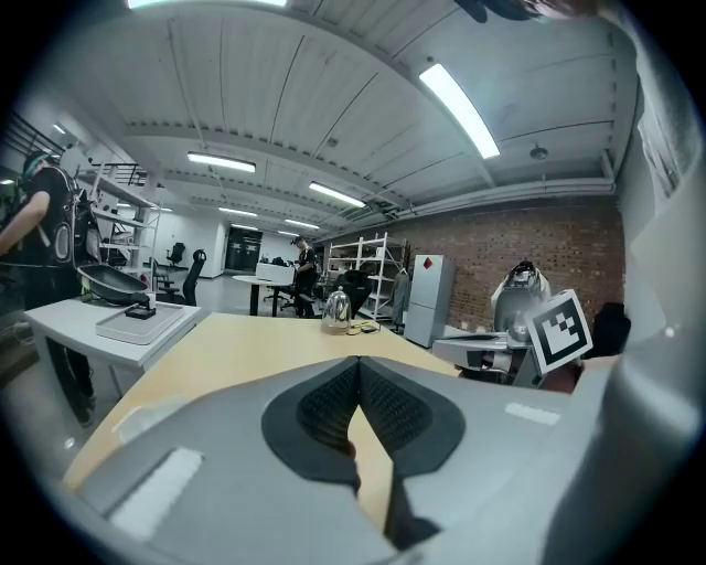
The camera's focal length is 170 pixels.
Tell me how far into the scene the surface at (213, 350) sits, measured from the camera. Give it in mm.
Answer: approximately 430mm
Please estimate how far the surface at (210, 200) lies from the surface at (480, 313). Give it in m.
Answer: approximately 7.406m
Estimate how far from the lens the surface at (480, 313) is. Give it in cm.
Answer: approximately 228.4cm
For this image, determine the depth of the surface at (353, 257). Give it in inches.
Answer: approximately 189.5in
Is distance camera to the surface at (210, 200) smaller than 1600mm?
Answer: no
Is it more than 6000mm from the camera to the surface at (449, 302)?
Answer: no
